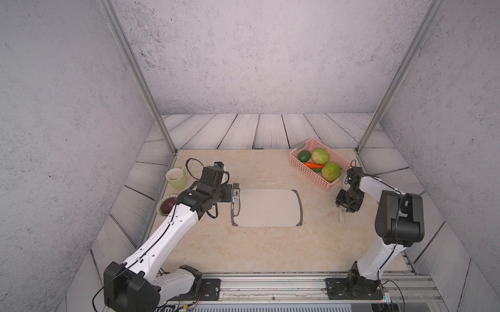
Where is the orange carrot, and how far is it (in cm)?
(312, 165), 111.6 cm
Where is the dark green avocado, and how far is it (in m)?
(304, 156), 1.150 m
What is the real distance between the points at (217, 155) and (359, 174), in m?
0.801
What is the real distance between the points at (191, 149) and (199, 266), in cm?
70.4
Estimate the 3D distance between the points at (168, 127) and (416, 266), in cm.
138.8
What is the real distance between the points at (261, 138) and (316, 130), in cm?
32.8
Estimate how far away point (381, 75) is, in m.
0.922
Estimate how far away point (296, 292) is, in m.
0.746
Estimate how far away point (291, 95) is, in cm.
99.7
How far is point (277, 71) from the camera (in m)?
0.909
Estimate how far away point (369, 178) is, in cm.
67.9
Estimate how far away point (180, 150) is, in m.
1.262
